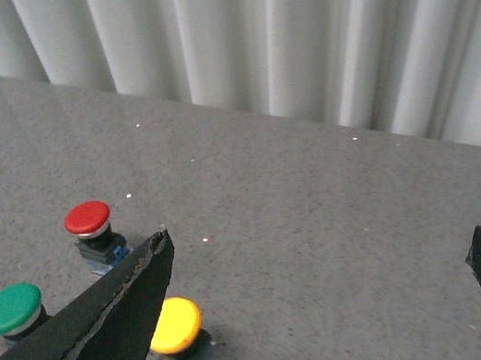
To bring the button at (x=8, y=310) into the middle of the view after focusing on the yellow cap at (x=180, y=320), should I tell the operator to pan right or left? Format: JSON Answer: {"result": "left"}
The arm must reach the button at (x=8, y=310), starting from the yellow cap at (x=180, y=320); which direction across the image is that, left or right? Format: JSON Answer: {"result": "left"}
